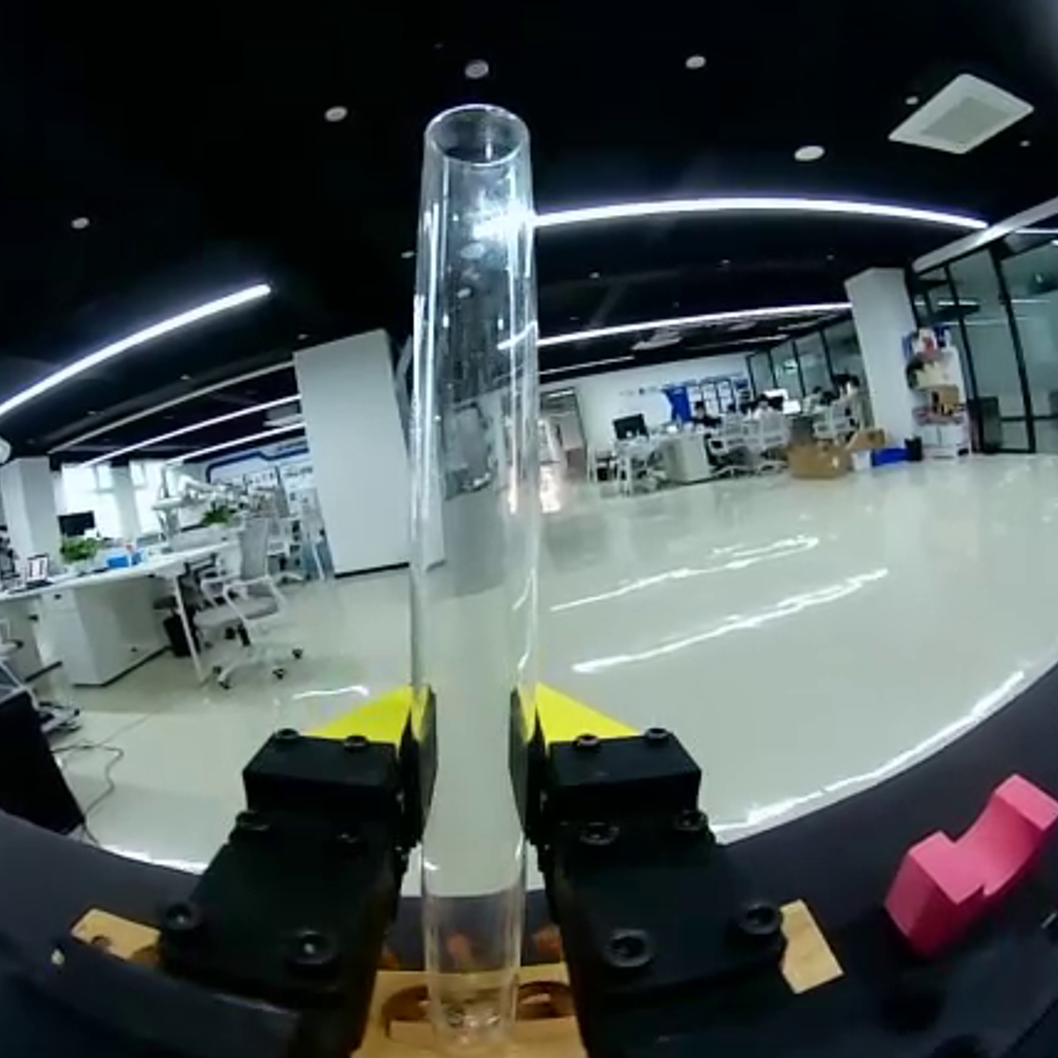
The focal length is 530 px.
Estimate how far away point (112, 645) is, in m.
2.885
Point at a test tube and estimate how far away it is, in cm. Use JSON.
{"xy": [474, 407], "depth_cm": 9.0}
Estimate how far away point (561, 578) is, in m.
3.565
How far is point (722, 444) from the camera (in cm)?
550.6
